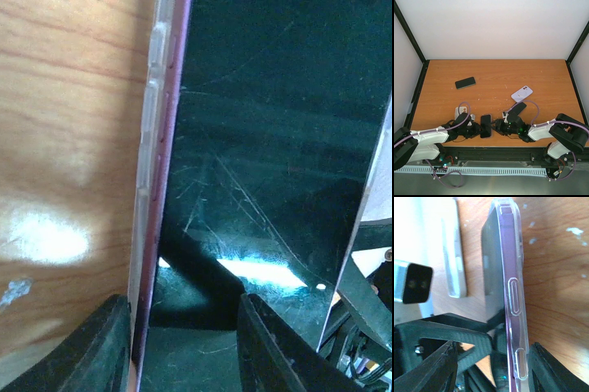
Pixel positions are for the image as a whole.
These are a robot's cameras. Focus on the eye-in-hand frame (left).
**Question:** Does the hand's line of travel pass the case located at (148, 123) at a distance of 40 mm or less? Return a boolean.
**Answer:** false

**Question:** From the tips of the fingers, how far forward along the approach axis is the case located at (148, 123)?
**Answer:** approx. 1.4 cm

